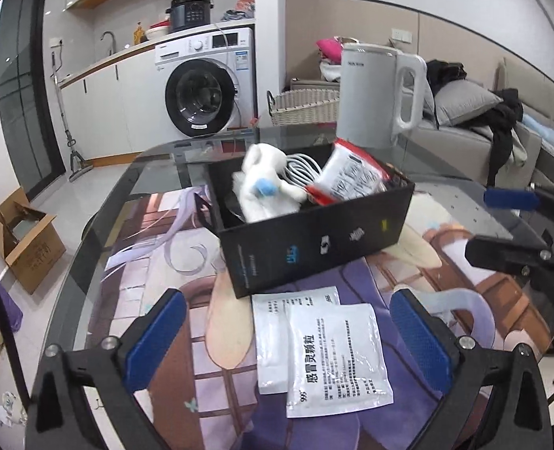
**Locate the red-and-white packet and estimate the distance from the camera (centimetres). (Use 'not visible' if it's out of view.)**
<349, 178>, 20.1 cm

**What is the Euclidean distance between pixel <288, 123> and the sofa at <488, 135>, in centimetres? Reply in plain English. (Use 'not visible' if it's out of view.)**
The segment joining pixel <288, 123> and the sofa at <488, 135> has a length of 122.2 cm.

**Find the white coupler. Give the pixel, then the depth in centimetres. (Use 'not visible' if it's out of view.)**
not visible

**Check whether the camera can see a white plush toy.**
yep

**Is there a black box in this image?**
yep

